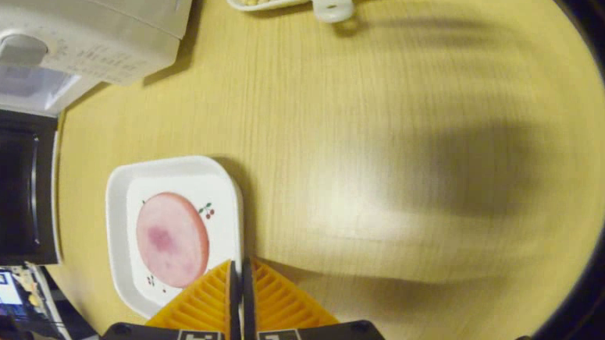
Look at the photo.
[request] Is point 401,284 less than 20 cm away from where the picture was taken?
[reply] yes
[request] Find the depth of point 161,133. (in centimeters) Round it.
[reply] Looks like 19 cm.
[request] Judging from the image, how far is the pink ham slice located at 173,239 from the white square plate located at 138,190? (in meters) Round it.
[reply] Roughly 0.07 m in a straight line.
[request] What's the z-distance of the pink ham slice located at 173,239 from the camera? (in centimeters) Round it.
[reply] It's roughly 16 cm from the lens.
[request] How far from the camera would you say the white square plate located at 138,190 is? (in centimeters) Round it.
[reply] That's 19 cm.
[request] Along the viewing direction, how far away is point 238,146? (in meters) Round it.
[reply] About 0.16 m.
